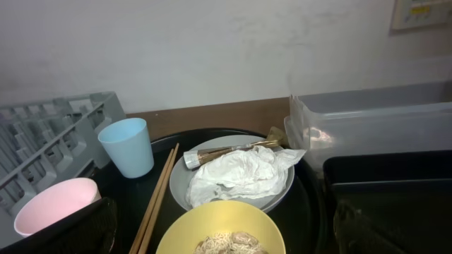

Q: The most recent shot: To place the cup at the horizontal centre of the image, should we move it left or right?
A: right
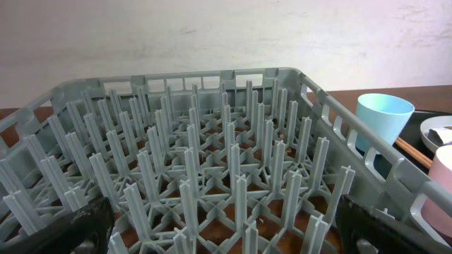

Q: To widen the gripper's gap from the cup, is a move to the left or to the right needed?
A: left
